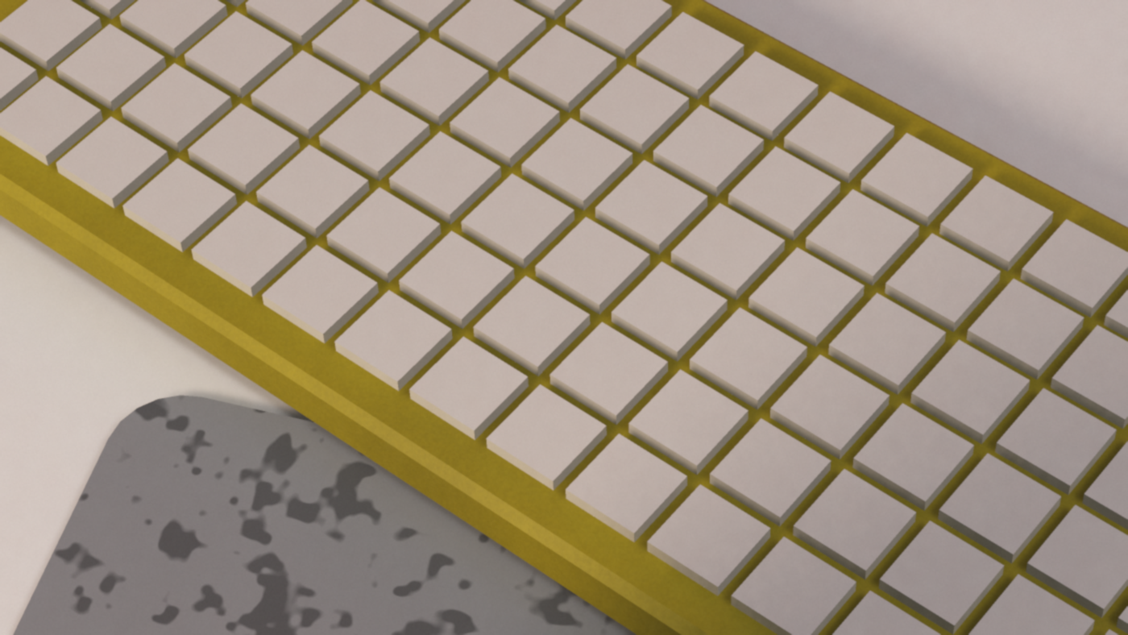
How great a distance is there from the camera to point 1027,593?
0.50 meters

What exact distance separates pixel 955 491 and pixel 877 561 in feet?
0.07

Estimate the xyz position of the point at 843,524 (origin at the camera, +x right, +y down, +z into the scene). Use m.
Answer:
(0.051, 0.038, 0.510)

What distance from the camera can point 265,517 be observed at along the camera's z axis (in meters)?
0.54

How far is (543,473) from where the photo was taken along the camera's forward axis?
0.52 m

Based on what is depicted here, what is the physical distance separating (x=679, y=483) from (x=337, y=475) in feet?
0.23

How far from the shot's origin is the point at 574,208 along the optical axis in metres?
0.56

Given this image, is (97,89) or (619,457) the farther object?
(97,89)

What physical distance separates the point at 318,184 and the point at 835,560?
0.13 metres

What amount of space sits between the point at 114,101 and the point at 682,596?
16.8 cm

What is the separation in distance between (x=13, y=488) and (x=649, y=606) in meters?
0.13

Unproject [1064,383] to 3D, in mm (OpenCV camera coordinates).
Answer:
(94, 13, 529)

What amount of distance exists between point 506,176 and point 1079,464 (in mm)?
131

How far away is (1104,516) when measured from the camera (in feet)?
1.68

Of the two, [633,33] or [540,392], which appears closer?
[540,392]

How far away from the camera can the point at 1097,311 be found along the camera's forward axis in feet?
1.78

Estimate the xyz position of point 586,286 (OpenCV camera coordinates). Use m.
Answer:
(0.004, -0.006, 0.547)

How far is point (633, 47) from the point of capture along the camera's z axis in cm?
58.9

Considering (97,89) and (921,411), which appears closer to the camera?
(921,411)

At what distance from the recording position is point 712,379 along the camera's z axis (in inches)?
21.03

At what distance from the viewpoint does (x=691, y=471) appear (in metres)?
0.52
